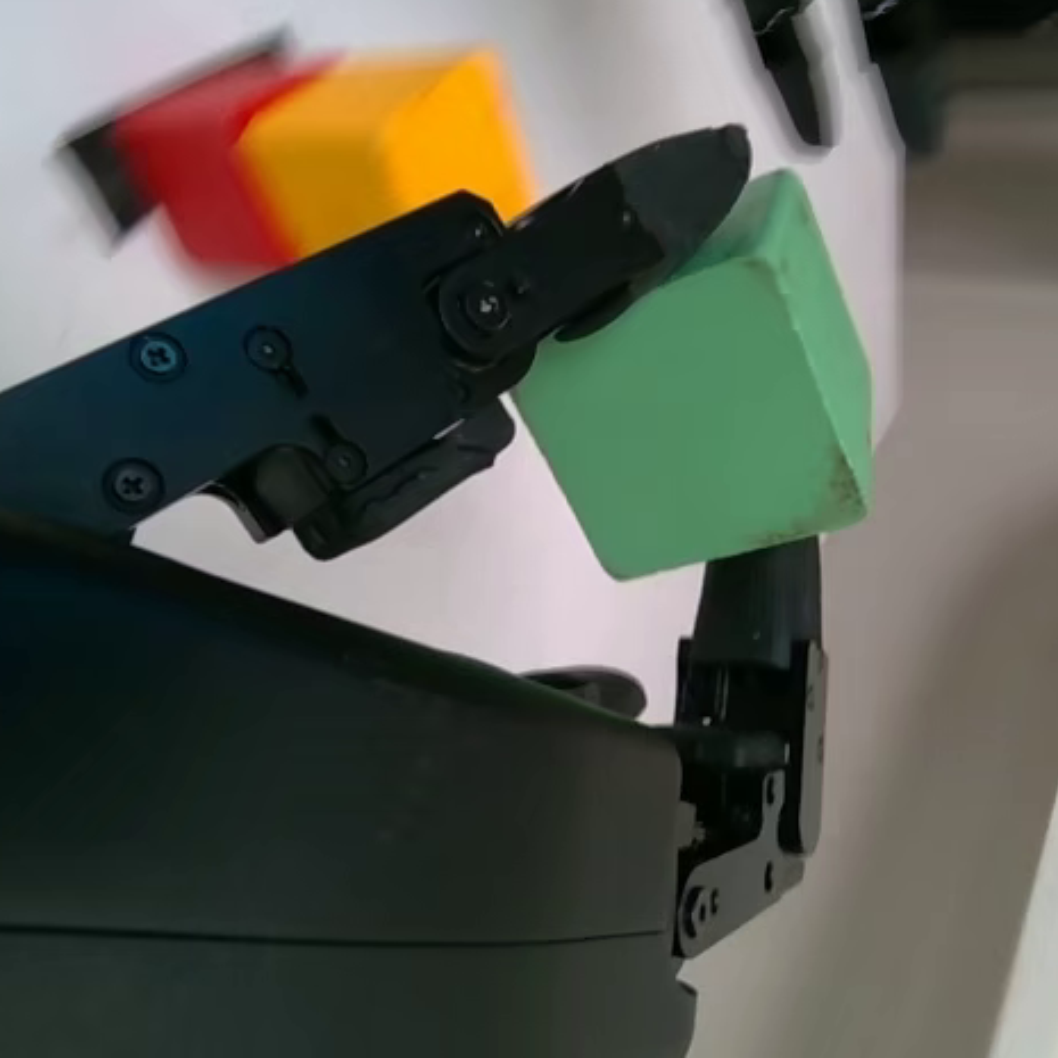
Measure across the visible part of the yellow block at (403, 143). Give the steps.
Physical span ≈ 7.0 cm
Endpoints: (248, 171), (514, 124)
Span in the image = √((514 - 248)² + (171 - 124)²) = 270 px
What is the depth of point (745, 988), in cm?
68.4
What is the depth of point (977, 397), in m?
1.065
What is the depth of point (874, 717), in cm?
82.6
